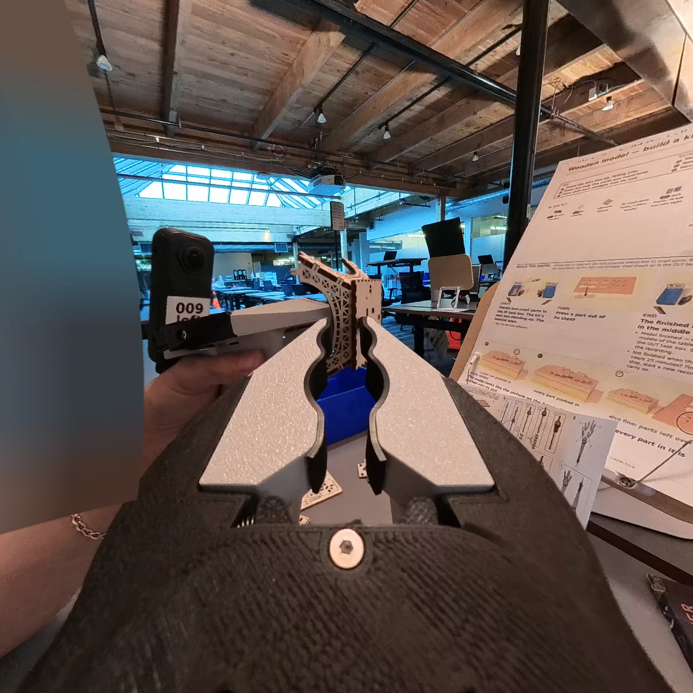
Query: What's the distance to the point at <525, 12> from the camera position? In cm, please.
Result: 63.8cm
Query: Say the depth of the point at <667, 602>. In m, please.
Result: 0.258m
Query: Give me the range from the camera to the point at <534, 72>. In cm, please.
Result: 64.6cm
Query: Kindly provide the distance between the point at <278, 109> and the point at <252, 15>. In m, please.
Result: 1.135m
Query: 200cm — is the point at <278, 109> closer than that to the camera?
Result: no
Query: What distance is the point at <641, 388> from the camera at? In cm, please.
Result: 30.8cm
